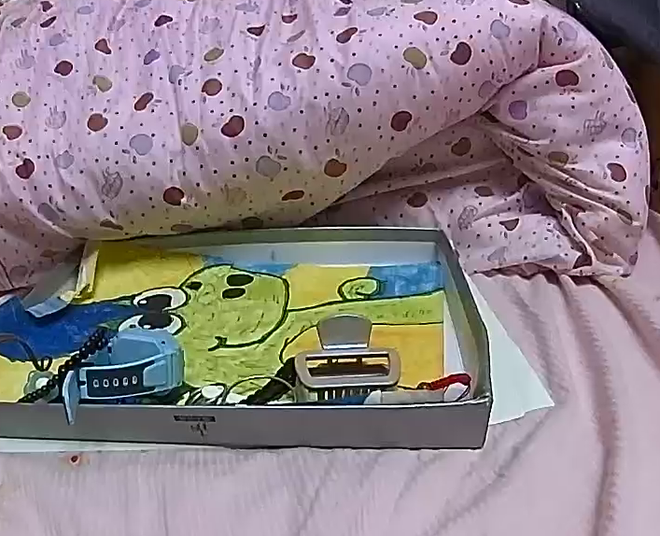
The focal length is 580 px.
In the real scene, the rolled quilt at x=231, y=119 and the point at x=120, y=143 are separated by 0.098 metres, point to point.
Of the pair the blue watch at x=119, y=376 and the rolled quilt at x=231, y=119, the one farther out is the rolled quilt.
The shallow grey tray at x=231, y=425 sits 0.305 metres from the camera.
As the crow flies, the blue watch at x=119, y=376 to the shallow grey tray at x=231, y=425 is 0.075 metres.
Of the point at x=601, y=2 and the point at x=503, y=453, the one with the larger depth is the point at x=601, y=2.
The distance from the camera to the point at x=120, y=143 comes out to 0.466 metres.
Of the point at x=288, y=249 and the point at x=511, y=440, the one nearer the lens is the point at x=511, y=440.
